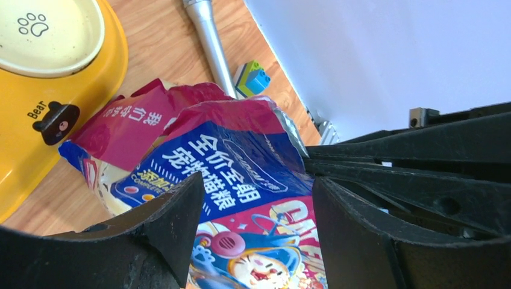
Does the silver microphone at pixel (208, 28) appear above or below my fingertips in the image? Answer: above
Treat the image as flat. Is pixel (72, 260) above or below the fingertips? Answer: below
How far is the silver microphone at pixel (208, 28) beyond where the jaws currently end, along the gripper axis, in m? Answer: 0.357
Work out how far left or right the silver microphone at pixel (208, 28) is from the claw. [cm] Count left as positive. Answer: 8.9
